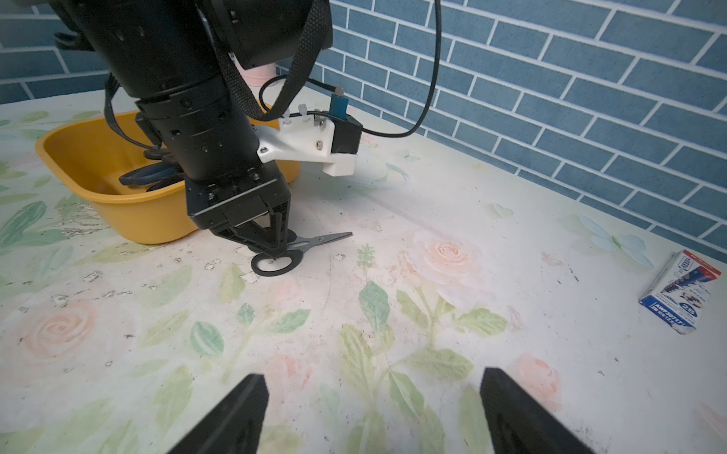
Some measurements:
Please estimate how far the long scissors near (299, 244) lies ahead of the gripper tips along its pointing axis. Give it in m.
I'd say 0.197 metres.
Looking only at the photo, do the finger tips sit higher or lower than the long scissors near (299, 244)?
In the photo, the finger tips appear lower than the long scissors near (299, 244).
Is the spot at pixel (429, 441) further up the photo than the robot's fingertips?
No.
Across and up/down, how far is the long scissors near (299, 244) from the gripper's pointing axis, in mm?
Move 81 millimetres left and 53 millimetres down.
